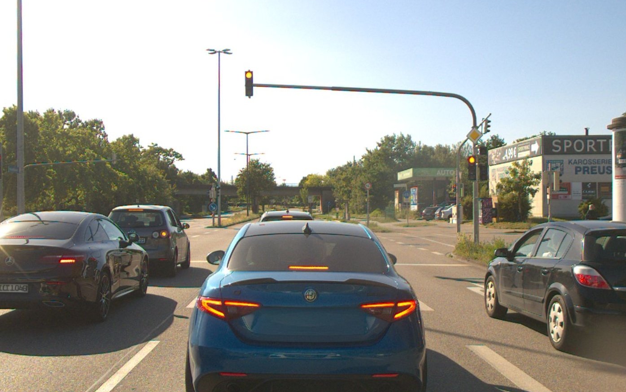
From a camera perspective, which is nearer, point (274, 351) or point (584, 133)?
point (274, 351)

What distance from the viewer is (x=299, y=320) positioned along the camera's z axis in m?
5.00

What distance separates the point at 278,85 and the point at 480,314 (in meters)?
15.5

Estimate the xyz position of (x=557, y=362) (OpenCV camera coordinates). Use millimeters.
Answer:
(2577, 1670, 7629)

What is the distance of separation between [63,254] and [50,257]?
178 millimetres

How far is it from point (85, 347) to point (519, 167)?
4949 cm

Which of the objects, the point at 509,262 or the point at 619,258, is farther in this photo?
the point at 509,262

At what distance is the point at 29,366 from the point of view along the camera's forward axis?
7031mm

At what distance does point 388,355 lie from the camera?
491 centimetres

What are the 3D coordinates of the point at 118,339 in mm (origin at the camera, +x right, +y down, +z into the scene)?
(-2282, 1603, 8454)

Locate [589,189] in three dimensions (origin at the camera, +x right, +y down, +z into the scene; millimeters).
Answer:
(21370, -522, 56186)

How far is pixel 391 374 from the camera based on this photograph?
196 inches

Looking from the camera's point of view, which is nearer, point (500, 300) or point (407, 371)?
point (407, 371)

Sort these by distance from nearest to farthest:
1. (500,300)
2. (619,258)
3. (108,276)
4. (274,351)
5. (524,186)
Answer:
(274,351) < (619,258) < (108,276) < (500,300) < (524,186)

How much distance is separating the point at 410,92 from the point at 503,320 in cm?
1560

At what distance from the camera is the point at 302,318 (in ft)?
15.9

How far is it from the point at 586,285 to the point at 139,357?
15.8 ft

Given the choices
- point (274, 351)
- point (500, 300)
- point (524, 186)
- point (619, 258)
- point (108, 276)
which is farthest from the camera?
point (524, 186)

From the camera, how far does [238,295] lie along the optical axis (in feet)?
16.6

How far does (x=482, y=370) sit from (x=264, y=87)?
1917 cm

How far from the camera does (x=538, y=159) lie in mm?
56903

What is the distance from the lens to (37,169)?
71.2 m

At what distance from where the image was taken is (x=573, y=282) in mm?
8137
